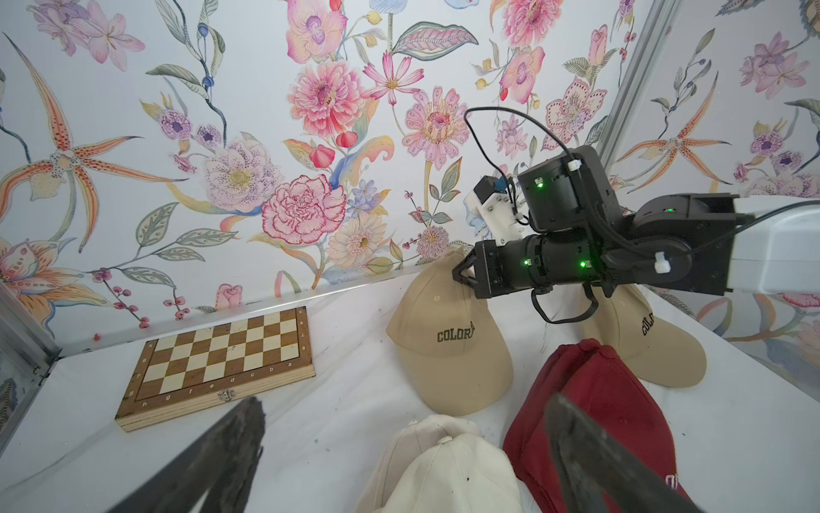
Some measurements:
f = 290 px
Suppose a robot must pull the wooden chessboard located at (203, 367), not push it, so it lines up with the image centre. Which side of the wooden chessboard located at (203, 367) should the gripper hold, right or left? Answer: right
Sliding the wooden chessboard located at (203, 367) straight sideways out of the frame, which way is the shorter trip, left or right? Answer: left
